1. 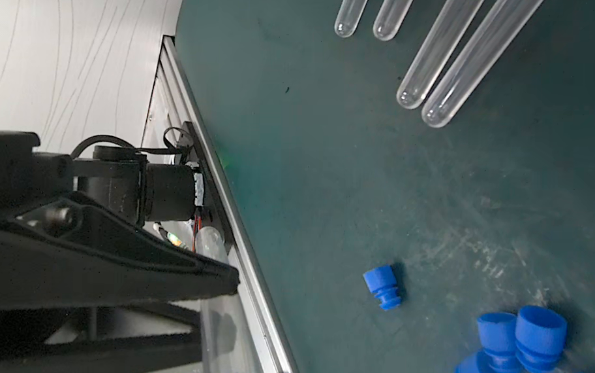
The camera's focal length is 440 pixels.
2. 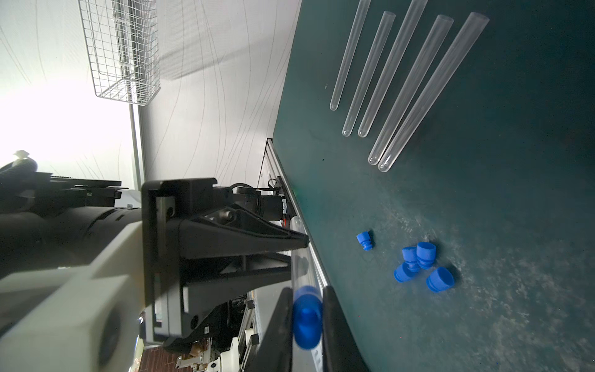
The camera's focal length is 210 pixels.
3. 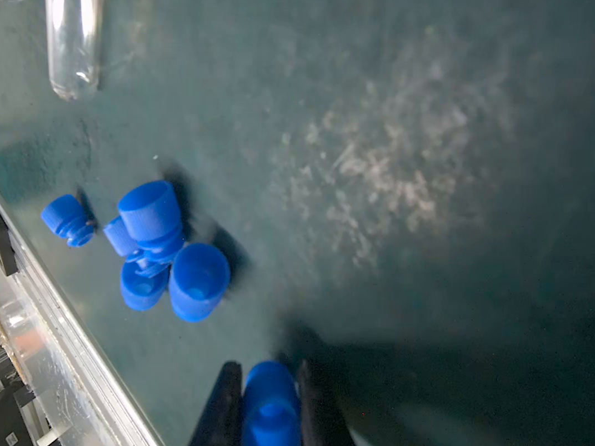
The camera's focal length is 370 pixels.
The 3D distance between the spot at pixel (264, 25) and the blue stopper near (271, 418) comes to 78 mm.
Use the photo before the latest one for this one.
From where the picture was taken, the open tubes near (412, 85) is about 231 mm away.
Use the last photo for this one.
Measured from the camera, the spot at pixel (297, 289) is 95 mm away.
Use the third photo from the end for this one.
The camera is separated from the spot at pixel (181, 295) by 138 mm.
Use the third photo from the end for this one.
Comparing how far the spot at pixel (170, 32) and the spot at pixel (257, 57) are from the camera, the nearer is the spot at pixel (257, 57).
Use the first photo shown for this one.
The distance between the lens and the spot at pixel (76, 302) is 122 mm.
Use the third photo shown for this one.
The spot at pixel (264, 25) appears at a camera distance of 69 mm.
